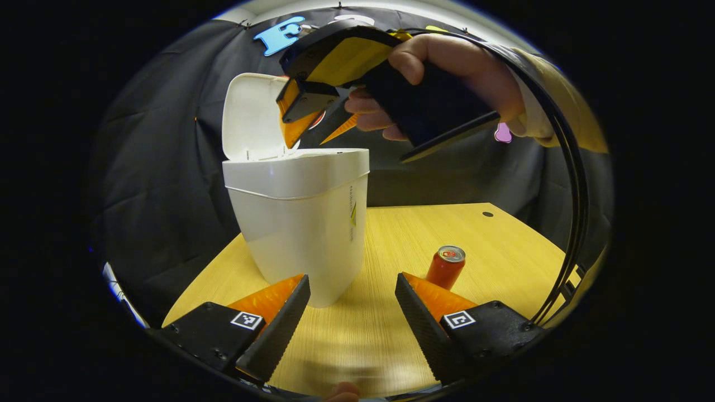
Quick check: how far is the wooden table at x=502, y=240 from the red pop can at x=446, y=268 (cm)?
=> 35.9 cm.
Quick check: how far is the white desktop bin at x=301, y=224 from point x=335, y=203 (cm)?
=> 4.8 cm.
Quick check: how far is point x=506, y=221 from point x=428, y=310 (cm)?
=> 71.3 cm.
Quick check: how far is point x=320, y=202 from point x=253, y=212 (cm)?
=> 9.3 cm.
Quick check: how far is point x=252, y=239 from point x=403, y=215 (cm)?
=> 49.7 cm.
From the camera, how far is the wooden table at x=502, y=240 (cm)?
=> 41.1 cm.
